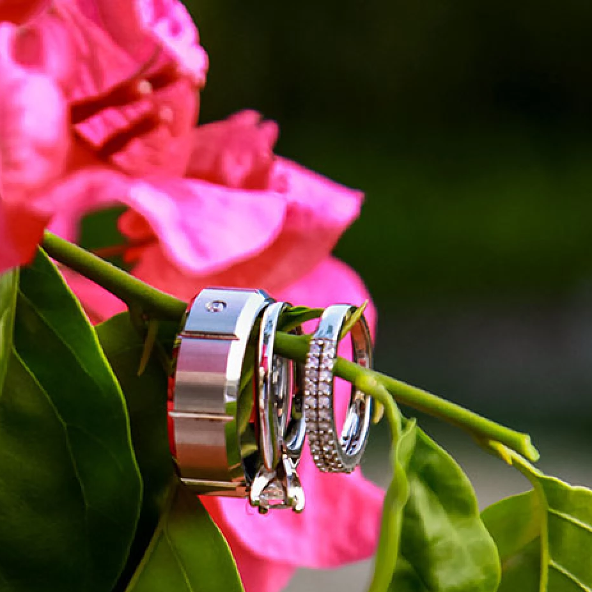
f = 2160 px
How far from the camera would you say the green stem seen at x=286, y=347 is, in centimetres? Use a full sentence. The distance from the camera to the green stem seen at x=286, y=347 is 23.8 centimetres.
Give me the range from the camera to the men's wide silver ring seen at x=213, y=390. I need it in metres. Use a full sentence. Seen from the camera, the men's wide silver ring seen at x=213, y=390 lies at a depth of 0.227 metres.
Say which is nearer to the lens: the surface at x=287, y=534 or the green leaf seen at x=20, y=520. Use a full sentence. In the comparison between the surface at x=287, y=534 and the green leaf seen at x=20, y=520, the closer to the camera is the green leaf seen at x=20, y=520.
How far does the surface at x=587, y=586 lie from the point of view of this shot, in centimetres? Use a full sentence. From the lens, the surface at x=587, y=586 is about 23.7 centimetres away.
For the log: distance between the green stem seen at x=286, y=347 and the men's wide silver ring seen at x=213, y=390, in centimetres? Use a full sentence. The vector from the green stem seen at x=286, y=347 to the men's wide silver ring seen at x=213, y=390 has a length of 1.5 centimetres.
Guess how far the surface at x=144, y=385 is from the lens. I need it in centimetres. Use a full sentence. In this image, the depth of the surface at x=144, y=385 is roughly 23.8 centimetres.
